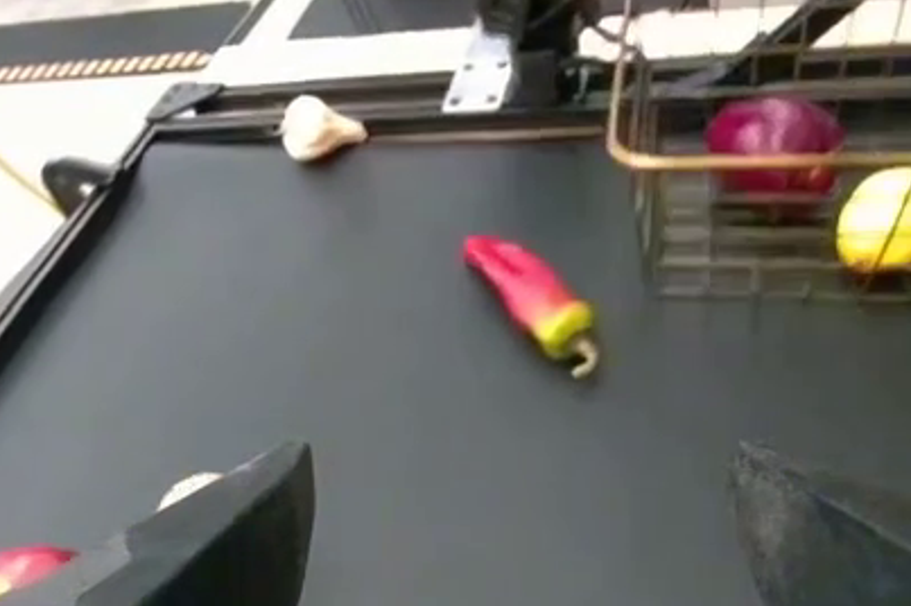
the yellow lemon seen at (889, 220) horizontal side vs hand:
right
